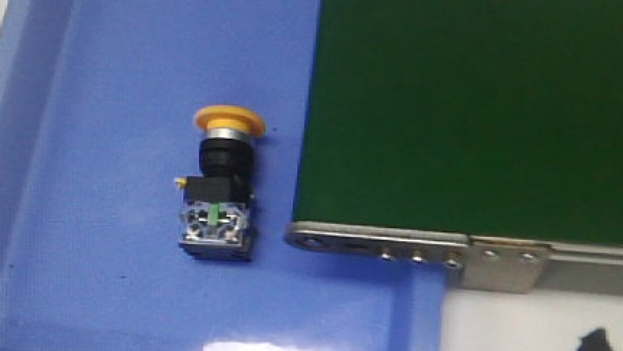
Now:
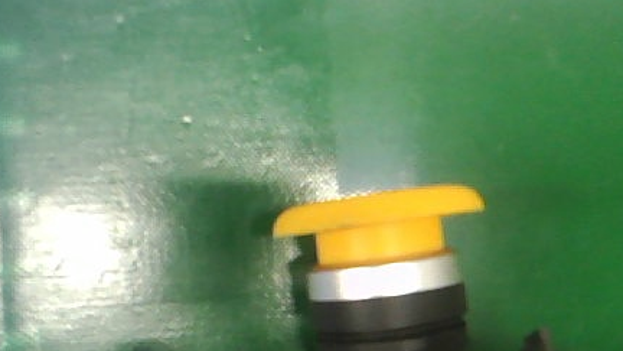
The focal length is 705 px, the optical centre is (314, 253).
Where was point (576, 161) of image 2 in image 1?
[603, 20]
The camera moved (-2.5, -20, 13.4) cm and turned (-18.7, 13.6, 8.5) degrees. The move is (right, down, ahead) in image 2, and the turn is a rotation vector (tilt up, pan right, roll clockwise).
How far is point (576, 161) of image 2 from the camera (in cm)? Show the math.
In image 1: (603, 20)
Lens distortion: small
Without the rotation = (603, 20) rotated by (18.7, -13.6, -8.5) degrees = (397, -286)
Disparity in y = -286 − 161 = -447 px
Pixels from centre = -286 − 253 = -539 px
Depth = (focal length × move down − pixels from centre × move ahead) / disparity = (705 × (-20) − (-539) × 13.4) / (-447) = (-14100 − (-7222.6)) / (-447) = -6877.4 / (-447) = 15.4 cm
